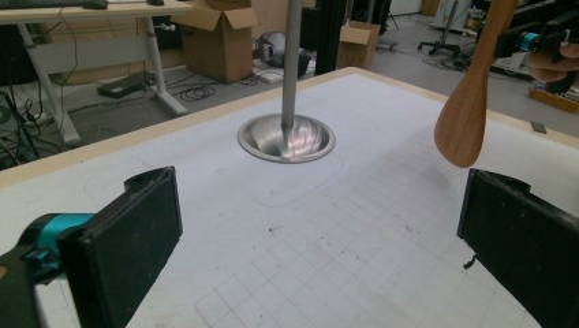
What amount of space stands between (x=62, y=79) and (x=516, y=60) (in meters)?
3.938

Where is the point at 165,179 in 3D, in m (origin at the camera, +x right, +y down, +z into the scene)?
(-0.033, 0.004, 0.078)

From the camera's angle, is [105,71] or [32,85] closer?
[32,85]

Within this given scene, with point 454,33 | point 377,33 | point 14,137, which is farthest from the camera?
point 454,33

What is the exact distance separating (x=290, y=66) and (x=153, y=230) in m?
0.357

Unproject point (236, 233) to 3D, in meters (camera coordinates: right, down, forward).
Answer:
(-0.053, 0.070, 0.300)

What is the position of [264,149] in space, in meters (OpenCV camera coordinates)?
(-0.036, -0.020, 0.422)

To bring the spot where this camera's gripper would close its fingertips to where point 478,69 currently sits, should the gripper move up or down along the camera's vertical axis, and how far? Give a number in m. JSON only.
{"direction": "up", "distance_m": 0.106}

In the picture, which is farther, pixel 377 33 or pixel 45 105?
pixel 377 33

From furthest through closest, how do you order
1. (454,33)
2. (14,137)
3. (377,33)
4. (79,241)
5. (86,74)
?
1. (454,33)
2. (377,33)
3. (86,74)
4. (14,137)
5. (79,241)

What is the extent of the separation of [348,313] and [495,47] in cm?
28.5

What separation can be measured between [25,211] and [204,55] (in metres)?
2.314

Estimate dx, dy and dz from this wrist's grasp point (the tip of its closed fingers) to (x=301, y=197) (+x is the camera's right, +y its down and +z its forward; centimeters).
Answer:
(0.4, 3.2, 23.5)

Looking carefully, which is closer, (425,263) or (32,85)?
(425,263)

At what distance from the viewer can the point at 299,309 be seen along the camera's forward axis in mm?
238

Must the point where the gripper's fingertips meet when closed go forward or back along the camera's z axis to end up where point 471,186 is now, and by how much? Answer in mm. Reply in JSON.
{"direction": "back", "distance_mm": 27}

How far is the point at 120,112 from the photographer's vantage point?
1.868 meters

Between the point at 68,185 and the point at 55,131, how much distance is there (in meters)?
1.673

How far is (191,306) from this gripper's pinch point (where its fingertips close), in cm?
18.4

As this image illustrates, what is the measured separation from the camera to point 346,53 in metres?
2.712

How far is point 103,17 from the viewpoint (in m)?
1.277

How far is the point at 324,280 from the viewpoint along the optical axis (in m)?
0.261

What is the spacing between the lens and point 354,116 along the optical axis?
0.535 metres

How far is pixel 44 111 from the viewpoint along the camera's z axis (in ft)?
5.672

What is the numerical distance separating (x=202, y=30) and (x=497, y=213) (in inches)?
99.64

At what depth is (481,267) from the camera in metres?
0.281

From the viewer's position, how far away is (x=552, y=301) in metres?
0.061
